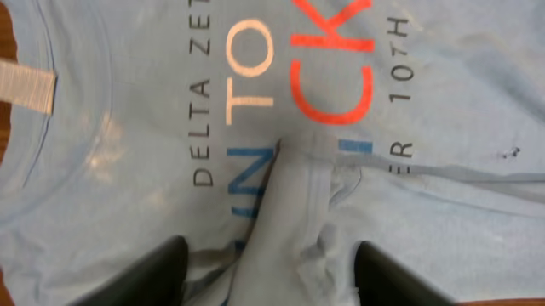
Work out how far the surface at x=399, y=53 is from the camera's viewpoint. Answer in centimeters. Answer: 18.6 centimeters
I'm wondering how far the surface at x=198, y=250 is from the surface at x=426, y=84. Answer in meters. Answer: 0.193 meters
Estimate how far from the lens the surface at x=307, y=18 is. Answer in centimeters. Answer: 18.7 centimeters
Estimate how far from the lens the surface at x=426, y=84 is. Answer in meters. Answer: 0.186 meters
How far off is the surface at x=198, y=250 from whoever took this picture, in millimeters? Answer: 193 millimeters
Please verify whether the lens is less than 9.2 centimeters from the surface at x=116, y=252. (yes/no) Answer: No
